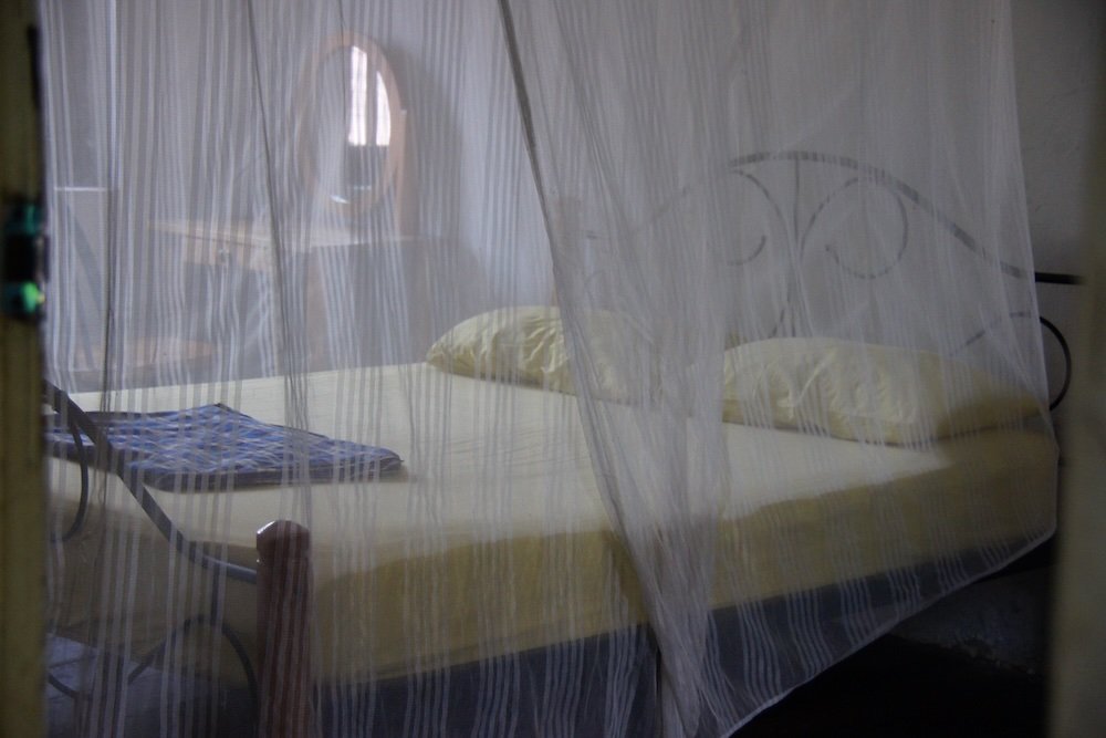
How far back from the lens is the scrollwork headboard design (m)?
3.56

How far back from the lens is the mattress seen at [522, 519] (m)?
2.90

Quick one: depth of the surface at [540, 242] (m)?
2.89

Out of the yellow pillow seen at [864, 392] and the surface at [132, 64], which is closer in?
surface at [132, 64]

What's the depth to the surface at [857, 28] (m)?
3.56

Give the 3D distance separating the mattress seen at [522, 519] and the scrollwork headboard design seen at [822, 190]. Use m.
1.12

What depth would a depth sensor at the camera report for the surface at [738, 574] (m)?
3.24

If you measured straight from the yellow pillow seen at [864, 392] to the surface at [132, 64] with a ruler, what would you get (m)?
1.81

